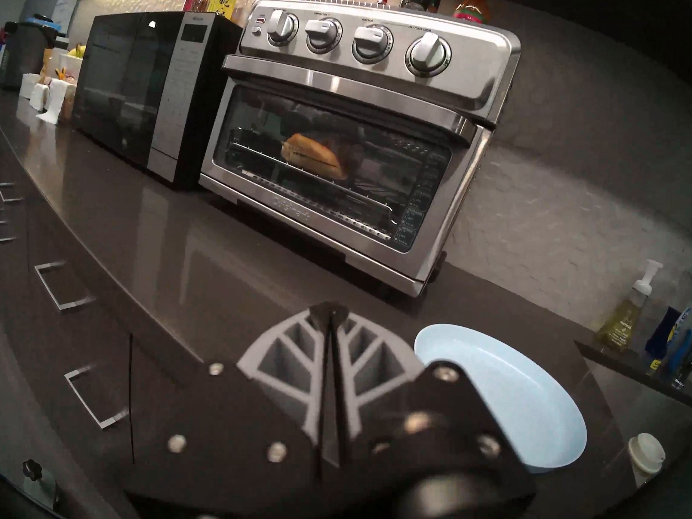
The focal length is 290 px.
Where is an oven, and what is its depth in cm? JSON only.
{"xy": [367, 166], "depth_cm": 35.6}
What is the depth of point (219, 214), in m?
0.47
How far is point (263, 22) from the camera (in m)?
0.39
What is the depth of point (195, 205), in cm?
47.2
